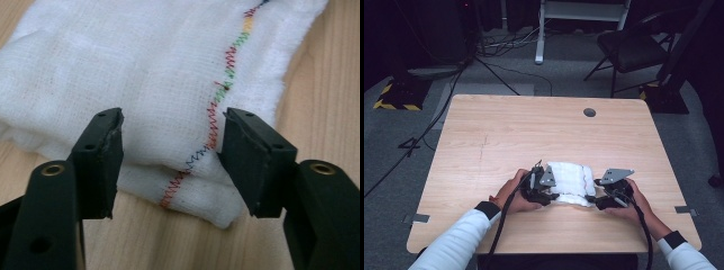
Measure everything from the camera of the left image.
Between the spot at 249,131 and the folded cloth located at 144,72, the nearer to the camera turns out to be the spot at 249,131.
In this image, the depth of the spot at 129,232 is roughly 11cm.
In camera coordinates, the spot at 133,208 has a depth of 11cm.
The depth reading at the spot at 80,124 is 10cm.
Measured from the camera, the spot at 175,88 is 11cm away.
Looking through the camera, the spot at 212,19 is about 12cm away.
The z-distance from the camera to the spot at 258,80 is 12cm.
